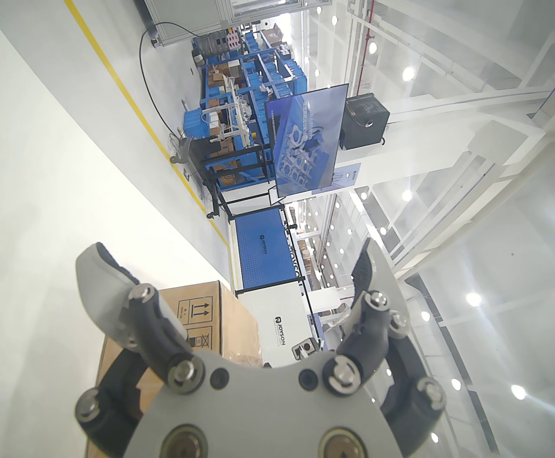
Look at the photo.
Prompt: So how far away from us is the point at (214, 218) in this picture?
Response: 3.211 meters.

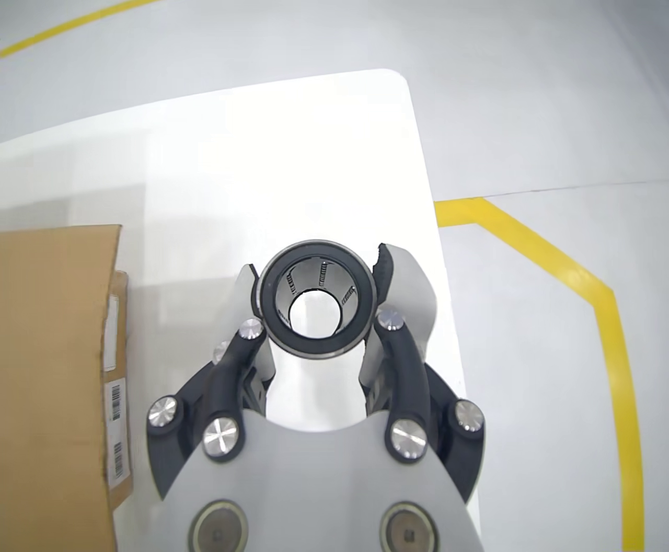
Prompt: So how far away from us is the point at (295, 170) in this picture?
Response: 0.285 meters.

